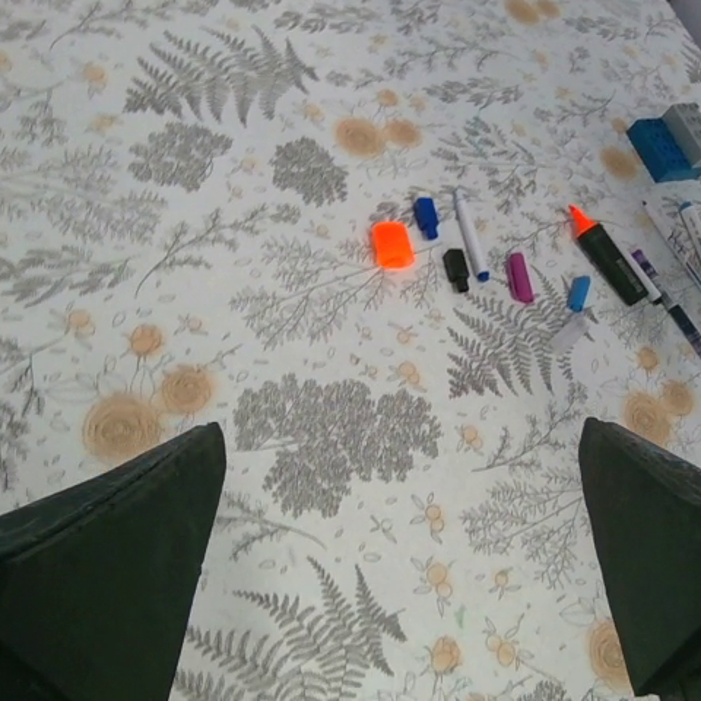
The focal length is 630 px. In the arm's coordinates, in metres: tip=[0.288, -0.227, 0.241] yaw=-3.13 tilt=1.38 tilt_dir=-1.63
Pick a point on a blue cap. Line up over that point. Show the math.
Blue cap: at (427, 212)
Where the gripper would land: (257, 580)
Error right in the picture: about 0.094 m
Error up in the picture: about 0.269 m
Picture right, in the arm's axes = (cos(yaw), sin(yaw)) = (cos(-3.13), sin(-3.13)) = (-1.000, -0.012)
Picture up, in the arm's axes = (-sin(yaw), cos(yaw)) = (0.012, -1.000)
Move = error right * picture right + error up * picture up = 0.094 * (-1.000, -0.012) + 0.269 * (0.012, -1.000) = (-0.091, -0.270) m
New position = tip + move = (0.288, -0.227) + (-0.091, -0.270) = (0.197, -0.497) m
Length of the move = sqrt((-0.091)^2 + (-0.270)^2) = 0.285 m
Already lined up (within 0.02 m)? 0.285 >= 0.02, so no
